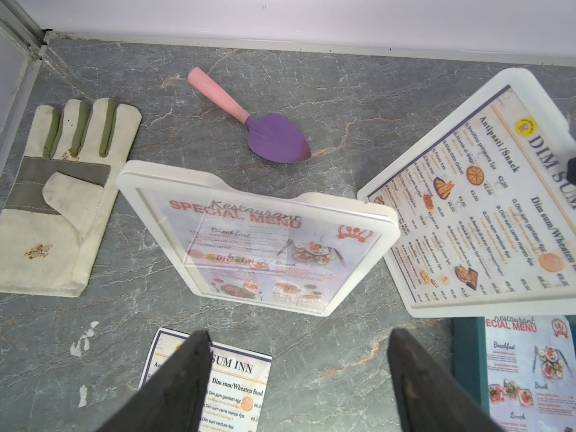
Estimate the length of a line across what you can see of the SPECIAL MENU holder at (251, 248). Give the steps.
Real size: about 16.6 cm
Edge pixels: (144, 223), (374, 265)
Size in the image = sqrt((374 - 144)^2 + (265 - 223)^2) = 234 px
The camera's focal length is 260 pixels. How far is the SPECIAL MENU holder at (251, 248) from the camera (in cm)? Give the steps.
Depth = focal length * real size / size in the image = 260 * 16.6 / 234 = 18.4 cm
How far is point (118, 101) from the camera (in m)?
0.398
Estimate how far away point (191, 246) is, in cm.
20.3
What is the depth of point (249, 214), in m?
0.158
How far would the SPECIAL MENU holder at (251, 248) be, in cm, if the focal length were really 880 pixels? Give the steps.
Depth = focal length * real size / size in the image = 880 * 16.6 / 234 = 62.4 cm
